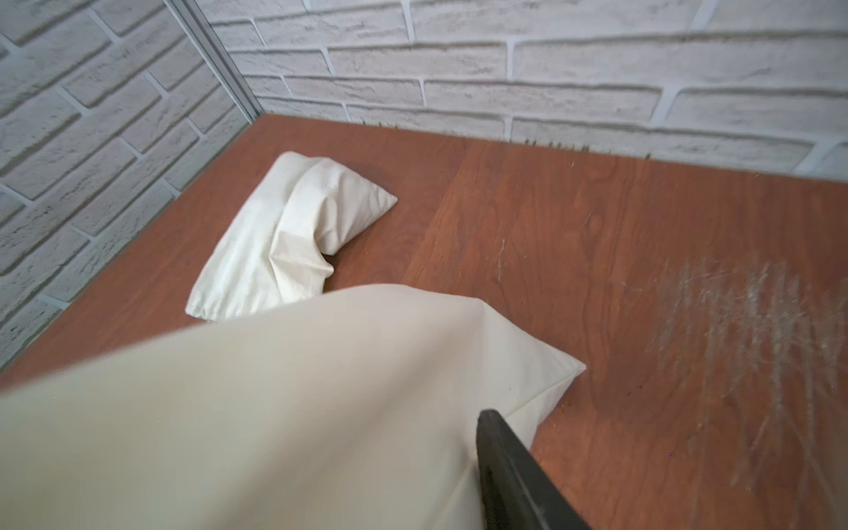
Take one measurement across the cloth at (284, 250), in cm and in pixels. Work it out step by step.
Real span ≈ 13.6 cm
Endpoints: (237, 214), (324, 280)
Span in the image = sqrt((324 - 237)^2 + (280 - 214)^2) = 109 px
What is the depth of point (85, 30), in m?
0.477
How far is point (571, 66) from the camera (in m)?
0.354
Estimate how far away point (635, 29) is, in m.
0.304
